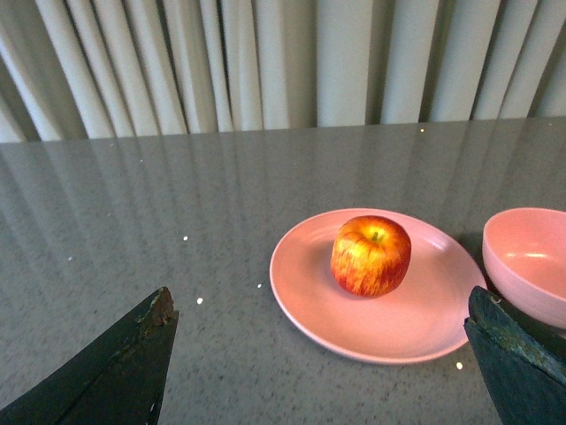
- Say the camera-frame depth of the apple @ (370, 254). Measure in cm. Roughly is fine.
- 29 centimetres.
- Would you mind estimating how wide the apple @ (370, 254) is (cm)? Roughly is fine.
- 7 centimetres.
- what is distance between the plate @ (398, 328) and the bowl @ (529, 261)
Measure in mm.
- 172 millimetres.
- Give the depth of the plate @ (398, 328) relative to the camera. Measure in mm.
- 301 millimetres.
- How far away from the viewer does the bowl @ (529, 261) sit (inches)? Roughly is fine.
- 14 inches.
